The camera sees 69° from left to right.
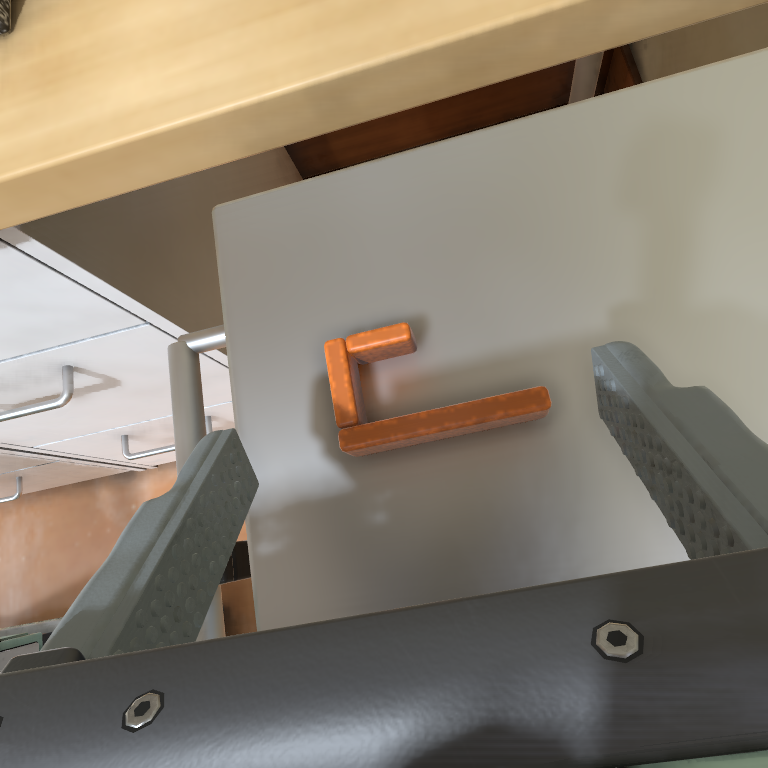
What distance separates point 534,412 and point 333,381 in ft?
0.219

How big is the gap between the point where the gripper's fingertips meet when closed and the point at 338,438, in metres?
0.043

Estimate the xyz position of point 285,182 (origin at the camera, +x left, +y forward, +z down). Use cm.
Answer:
(18.8, 106.9, -38.4)

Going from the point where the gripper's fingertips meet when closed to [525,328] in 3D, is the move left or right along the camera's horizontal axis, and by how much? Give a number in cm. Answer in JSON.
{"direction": "right", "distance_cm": 4.3}

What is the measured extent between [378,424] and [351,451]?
0.013m

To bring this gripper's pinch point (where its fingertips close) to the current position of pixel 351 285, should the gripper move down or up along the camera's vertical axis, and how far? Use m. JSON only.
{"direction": "up", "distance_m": 0.048}

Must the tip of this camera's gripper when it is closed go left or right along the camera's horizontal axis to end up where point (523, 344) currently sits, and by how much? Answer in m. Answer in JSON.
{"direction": "right", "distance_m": 0.042}

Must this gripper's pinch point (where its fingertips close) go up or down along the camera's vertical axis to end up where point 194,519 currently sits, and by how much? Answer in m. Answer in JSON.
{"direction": "down", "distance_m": 0.020}

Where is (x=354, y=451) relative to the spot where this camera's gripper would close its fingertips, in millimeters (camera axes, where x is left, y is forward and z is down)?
(18, 35, 13)

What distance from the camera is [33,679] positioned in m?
0.070

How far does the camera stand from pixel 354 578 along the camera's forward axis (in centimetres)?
19.2

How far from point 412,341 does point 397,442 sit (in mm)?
36

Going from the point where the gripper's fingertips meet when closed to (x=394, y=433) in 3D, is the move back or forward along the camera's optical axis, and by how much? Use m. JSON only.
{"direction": "forward", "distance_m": 0.030}

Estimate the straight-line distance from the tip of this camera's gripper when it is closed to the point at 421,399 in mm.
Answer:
50

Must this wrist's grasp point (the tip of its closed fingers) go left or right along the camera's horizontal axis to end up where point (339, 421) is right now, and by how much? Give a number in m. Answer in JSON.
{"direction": "left", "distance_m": 0.023}

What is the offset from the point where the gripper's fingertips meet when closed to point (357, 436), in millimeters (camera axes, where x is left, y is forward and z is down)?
(17, 32, 7)

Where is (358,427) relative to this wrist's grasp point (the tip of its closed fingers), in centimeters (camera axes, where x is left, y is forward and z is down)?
(1.6, 3.4, 0.5)

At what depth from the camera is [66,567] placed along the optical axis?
1.149m

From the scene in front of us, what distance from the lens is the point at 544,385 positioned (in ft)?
0.638

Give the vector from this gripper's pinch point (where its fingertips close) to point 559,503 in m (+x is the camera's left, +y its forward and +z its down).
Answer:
(-0.050, 0.033, 0.029)
